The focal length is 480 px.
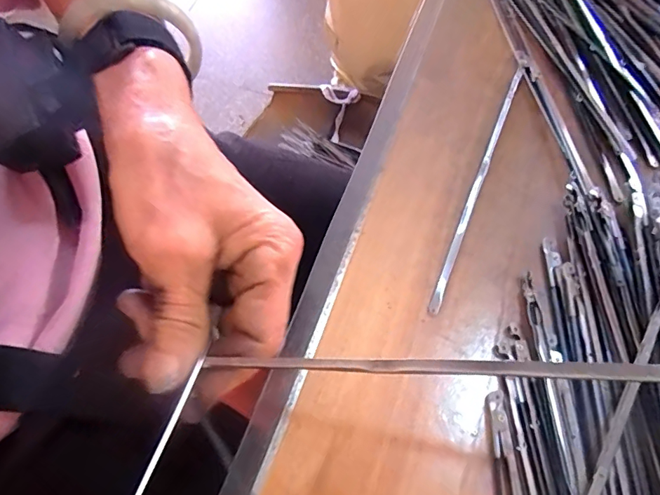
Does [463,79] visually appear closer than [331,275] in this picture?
No

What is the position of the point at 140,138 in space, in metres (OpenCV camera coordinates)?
(-0.076, -0.044, 0.195)

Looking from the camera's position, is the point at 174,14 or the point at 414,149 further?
the point at 414,149

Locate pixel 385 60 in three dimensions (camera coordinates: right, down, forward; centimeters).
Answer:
(11.0, -36.6, 92.9)

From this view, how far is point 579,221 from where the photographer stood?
0.239 metres

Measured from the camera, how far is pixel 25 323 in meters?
0.271

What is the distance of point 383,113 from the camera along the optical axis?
296 millimetres

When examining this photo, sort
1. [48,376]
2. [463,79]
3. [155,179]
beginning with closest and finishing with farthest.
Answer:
1. [155,179]
2. [48,376]
3. [463,79]

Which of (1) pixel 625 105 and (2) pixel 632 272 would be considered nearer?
(2) pixel 632 272

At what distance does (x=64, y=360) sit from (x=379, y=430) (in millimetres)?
183

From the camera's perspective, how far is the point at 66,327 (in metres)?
0.277

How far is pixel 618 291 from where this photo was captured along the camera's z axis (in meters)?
0.217

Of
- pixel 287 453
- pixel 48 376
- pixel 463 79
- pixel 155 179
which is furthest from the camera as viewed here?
pixel 463 79

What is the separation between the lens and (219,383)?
19.1 cm

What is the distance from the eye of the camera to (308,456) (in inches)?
8.33

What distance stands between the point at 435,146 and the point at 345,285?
103 millimetres

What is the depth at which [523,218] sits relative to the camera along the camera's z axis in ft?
0.843

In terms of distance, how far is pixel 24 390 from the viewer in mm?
260

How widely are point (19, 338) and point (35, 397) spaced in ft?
0.110

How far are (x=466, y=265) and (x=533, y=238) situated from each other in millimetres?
38

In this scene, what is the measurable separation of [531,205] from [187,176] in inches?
7.14

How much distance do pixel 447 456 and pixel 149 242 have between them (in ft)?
0.503

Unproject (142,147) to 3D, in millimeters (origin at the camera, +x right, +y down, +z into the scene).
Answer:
(-75, -40, 193)
